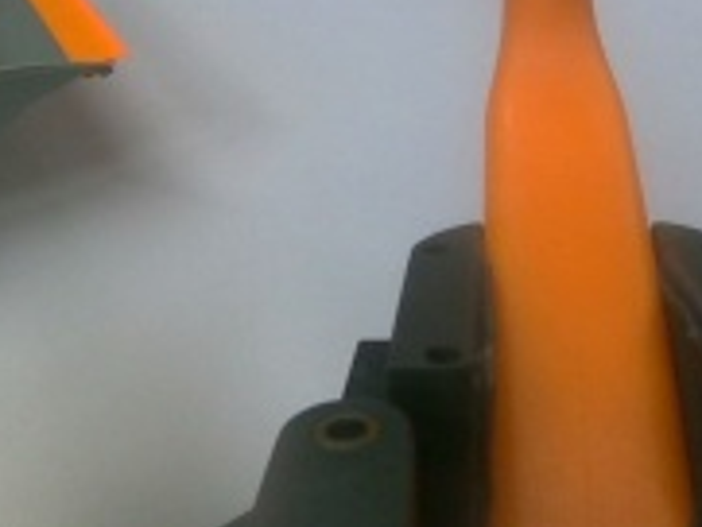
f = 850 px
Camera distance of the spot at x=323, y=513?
2.5 inches
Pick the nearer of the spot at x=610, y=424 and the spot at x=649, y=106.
the spot at x=610, y=424
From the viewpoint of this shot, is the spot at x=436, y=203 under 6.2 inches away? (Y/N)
N
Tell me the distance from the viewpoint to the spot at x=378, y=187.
11.0 inches
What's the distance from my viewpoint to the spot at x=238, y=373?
9.2 inches
